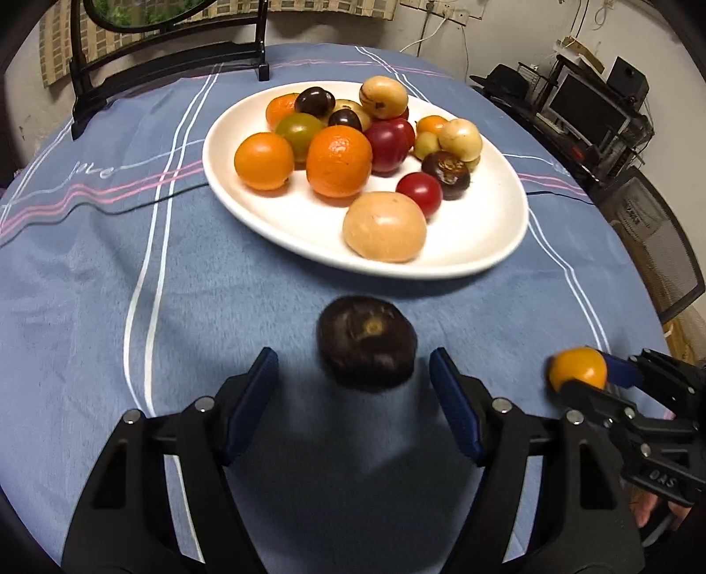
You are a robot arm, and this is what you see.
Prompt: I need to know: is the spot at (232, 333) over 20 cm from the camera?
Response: No

